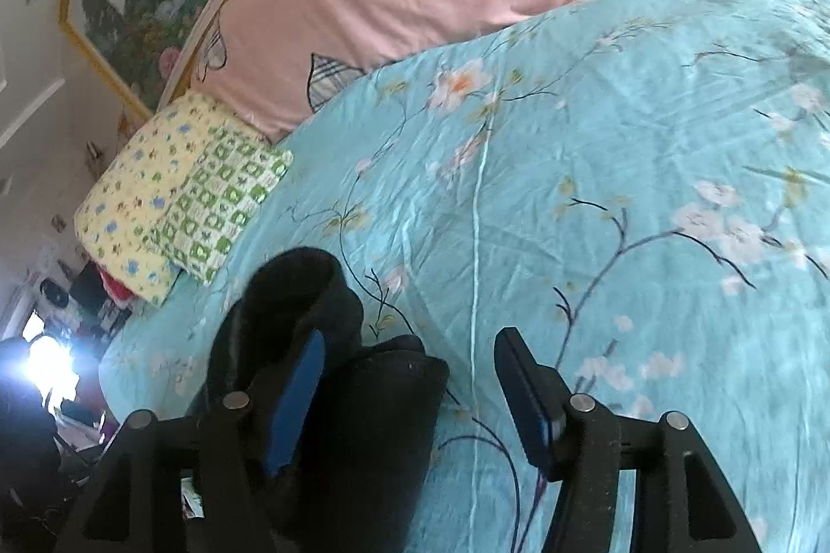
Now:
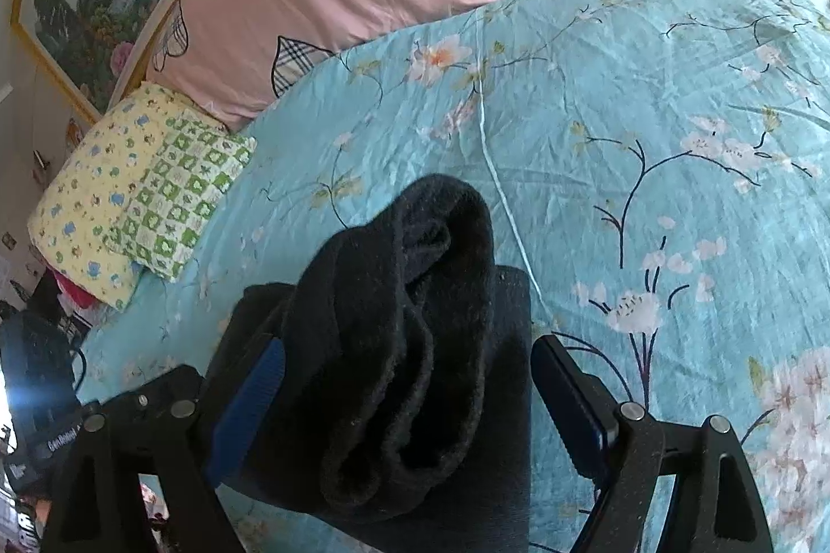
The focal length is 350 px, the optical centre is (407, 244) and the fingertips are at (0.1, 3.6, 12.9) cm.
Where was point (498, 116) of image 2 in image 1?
[497, 160]
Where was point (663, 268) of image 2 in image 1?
[599, 378]
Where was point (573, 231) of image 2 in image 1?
[525, 314]
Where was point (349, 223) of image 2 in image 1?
[349, 258]
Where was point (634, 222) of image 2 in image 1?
[587, 317]
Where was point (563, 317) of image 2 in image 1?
[485, 407]
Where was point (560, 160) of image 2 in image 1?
[538, 223]
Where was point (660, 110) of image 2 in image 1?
[661, 169]
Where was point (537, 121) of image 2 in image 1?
[530, 172]
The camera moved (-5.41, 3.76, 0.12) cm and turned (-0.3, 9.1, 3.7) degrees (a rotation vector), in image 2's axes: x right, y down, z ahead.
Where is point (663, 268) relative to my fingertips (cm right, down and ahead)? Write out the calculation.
Match in image 1: (599, 378)
Lens distortion: too large to triangulate
Depth ≈ 12.5 cm
Right of the camera ≈ 11.4 cm
Down from the camera ≈ 1.1 cm
Offset = (right, down, depth) - fingertips = (11.4, 1.1, 12.5) - (0.1, 3.6, 12.9) = (11.3, -2.5, -0.4) cm
Between the fingers? no
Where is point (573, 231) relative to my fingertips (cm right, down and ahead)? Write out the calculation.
Match in image 1: (525, 314)
Lens distortion: too large to triangulate
Depth ≈ 17.0 cm
Right of the camera ≈ 8.7 cm
Down from the camera ≈ -0.7 cm
Offset = (right, down, depth) - fingertips = (8.7, -0.7, 17.0) - (0.1, 3.6, 12.9) = (8.6, -4.3, 4.1) cm
Between the fingers? no
